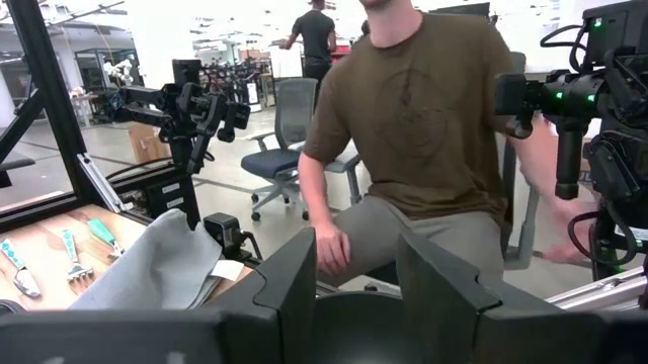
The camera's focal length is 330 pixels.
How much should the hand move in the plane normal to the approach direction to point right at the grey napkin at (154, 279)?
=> 204 millimetres to the left; 169 millimetres down
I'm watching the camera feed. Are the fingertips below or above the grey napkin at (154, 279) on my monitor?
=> above
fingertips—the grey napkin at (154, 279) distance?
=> 338 millimetres
